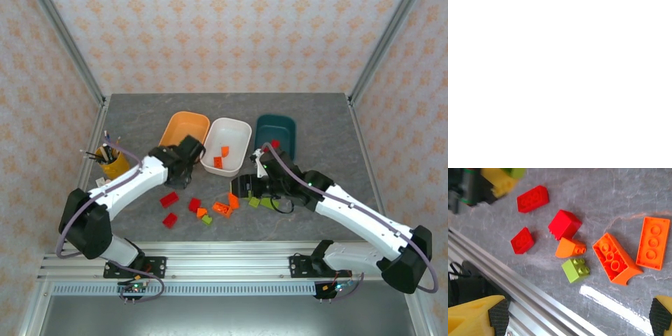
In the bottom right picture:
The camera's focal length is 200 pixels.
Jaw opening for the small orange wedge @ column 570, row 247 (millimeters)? Approx. 27 millimeters
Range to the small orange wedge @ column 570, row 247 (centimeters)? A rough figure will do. Approx. 30 centimeters
